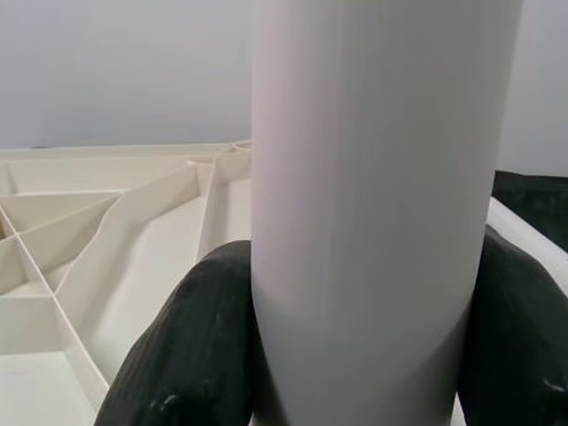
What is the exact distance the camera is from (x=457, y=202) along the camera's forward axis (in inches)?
2.40

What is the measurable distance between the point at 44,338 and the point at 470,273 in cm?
22.1

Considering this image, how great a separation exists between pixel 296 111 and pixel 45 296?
0.725 ft

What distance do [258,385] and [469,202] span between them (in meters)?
0.041

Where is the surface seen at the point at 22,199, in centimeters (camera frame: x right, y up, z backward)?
(-20.3, 1.0, -38.6)

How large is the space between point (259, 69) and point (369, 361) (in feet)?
0.136

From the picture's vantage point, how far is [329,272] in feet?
0.202

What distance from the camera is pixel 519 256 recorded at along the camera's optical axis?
2.79 inches

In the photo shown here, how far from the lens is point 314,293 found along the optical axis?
0.063m

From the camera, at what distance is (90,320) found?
0.245m

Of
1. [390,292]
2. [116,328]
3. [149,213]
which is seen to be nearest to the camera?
[390,292]

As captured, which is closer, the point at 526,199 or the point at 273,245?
the point at 273,245

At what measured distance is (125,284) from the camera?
28.8 cm

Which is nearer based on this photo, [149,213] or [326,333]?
[326,333]

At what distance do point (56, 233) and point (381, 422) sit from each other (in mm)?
311

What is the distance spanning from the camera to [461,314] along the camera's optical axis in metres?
0.068

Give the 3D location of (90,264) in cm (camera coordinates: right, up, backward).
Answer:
(-11.3, -3.0, -29.0)

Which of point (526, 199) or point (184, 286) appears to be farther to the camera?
point (526, 199)

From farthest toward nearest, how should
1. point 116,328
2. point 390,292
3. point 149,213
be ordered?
1. point 149,213
2. point 116,328
3. point 390,292

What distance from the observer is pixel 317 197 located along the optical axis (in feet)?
0.198

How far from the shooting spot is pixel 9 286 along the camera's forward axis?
299 mm

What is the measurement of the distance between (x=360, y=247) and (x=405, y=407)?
2.6cm

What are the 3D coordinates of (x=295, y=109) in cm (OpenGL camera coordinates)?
(0.1, 1.3, -6.0)
